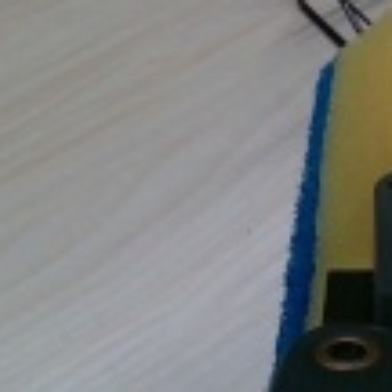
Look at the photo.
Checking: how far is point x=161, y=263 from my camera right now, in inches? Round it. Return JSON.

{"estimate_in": 13}

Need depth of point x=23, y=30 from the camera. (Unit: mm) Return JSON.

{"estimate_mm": 416}

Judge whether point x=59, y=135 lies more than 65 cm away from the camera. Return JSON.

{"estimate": false}

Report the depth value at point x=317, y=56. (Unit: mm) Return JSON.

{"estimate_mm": 379}

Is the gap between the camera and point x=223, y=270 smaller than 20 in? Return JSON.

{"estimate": true}

